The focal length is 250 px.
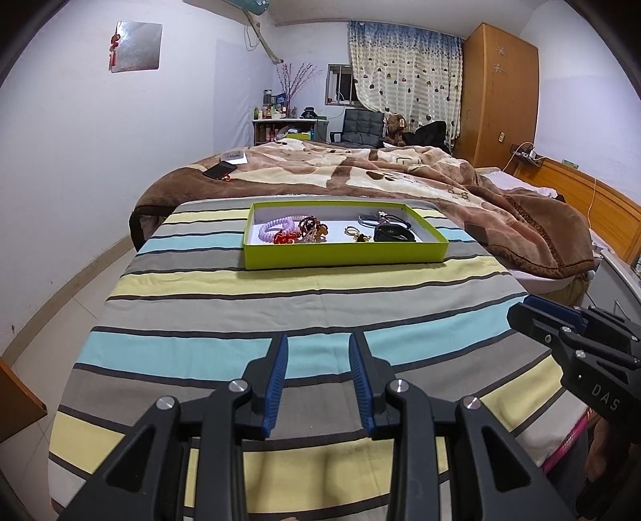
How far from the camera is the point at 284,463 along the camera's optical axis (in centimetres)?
12.1

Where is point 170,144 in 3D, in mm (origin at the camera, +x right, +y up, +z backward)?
(-1061, 945, -1364)

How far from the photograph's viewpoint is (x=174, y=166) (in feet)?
4.86

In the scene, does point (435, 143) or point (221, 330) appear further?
point (435, 143)

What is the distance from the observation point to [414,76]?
72.93 inches

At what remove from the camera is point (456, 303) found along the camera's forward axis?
261mm

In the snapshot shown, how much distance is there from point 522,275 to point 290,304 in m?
0.68

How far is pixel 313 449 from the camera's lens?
5.14 inches

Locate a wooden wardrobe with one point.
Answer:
(499, 95)

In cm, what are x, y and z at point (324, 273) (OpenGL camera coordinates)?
(0.8, 0.2, -29.2)

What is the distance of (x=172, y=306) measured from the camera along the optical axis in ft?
0.75

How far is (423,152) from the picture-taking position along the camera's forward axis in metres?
1.34

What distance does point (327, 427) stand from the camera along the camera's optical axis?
145 millimetres

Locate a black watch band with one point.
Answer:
(395, 233)

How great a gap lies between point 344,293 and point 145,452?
0.24 m

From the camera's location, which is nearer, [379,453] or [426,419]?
[426,419]

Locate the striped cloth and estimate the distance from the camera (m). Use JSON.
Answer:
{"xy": [281, 313], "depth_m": 0.237}

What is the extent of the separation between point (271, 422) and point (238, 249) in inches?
11.42

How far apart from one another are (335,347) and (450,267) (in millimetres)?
222

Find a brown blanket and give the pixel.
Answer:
[361,168]

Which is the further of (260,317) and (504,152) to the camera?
(504,152)

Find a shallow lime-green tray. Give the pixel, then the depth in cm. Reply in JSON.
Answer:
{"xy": [345, 255], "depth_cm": 30.0}

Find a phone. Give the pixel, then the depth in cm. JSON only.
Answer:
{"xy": [219, 170], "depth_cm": 87.8}
